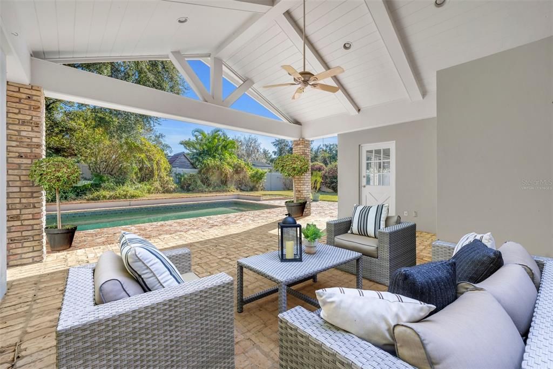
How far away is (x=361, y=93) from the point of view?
223 inches

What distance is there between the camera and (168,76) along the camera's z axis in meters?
10.1

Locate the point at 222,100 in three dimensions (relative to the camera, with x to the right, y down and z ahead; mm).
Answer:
(-1183, -1831, 5551)

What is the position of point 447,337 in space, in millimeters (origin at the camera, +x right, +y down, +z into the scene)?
(502, 446, 745)

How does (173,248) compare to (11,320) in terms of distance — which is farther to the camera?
(173,248)

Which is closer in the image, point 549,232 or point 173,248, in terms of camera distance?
point 549,232

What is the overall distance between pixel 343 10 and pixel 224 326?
14.1ft

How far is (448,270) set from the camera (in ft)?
3.65

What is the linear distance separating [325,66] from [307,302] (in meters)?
4.38

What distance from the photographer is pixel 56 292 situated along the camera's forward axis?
2613mm

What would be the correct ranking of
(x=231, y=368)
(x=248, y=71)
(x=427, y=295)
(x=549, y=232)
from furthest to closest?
1. (x=248, y=71)
2. (x=549, y=232)
3. (x=231, y=368)
4. (x=427, y=295)

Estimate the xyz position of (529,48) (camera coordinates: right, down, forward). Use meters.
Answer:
(3.17, -1.70, 3.19)

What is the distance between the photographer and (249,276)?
3006mm

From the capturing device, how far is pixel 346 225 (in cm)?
333

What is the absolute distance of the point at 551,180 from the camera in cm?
306

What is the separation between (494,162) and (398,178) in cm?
246

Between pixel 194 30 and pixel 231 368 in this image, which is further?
pixel 194 30

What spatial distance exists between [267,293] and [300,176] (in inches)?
215

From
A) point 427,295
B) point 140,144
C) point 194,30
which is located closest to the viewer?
point 427,295

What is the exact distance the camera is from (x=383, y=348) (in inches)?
36.0

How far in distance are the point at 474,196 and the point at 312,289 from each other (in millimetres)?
2756

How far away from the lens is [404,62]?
4.34 m

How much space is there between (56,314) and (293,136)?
6.27m
